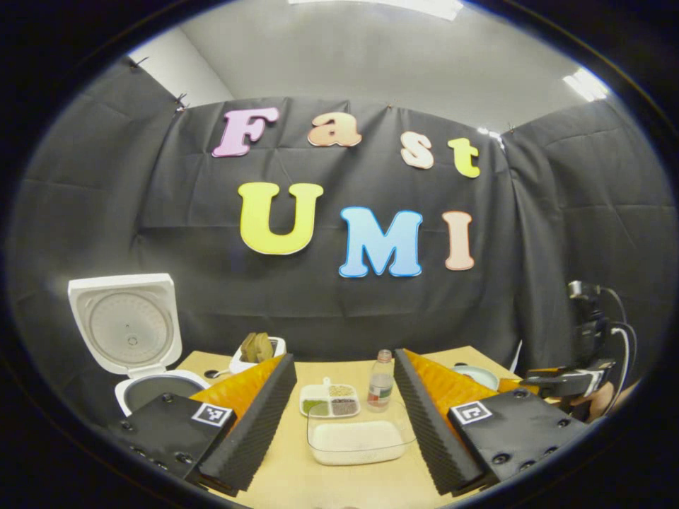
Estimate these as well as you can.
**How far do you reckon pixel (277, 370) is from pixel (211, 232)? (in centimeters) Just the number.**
90.6

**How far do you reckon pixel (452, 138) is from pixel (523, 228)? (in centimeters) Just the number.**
68.7

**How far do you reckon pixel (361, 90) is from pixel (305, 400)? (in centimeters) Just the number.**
255.6

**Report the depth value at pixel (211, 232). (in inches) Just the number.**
33.4

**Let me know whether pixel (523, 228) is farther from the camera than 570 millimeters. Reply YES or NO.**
YES

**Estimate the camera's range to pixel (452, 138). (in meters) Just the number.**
1.016

